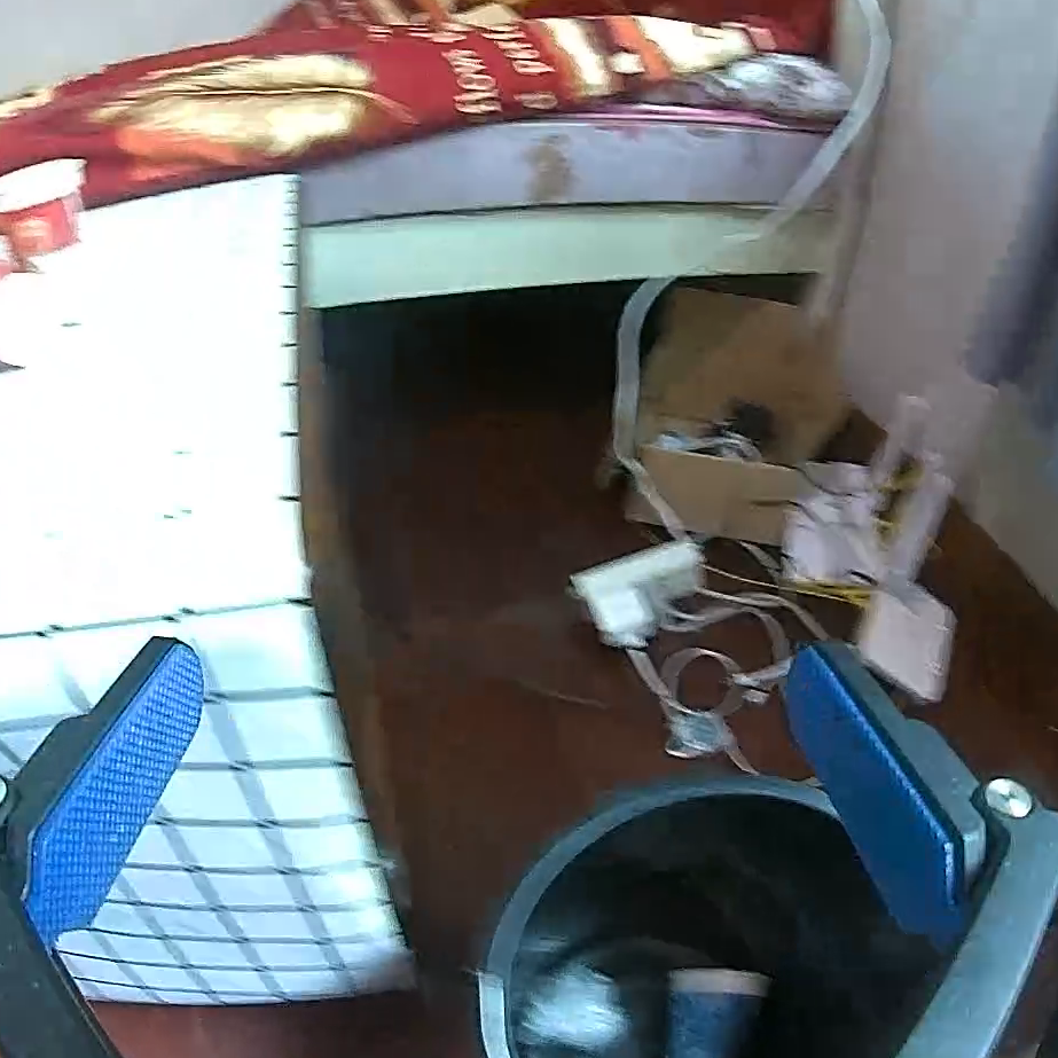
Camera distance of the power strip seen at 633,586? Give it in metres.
0.713 metres.
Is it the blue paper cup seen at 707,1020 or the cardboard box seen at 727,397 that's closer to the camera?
The blue paper cup is closest.
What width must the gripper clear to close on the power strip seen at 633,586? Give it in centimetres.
Just about 8.8 centimetres.
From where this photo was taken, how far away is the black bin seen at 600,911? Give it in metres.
Maybe 0.392 metres.
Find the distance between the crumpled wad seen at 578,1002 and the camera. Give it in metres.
The depth is 0.370 metres.
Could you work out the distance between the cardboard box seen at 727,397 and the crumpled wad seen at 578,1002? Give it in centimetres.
Around 81.8 centimetres.
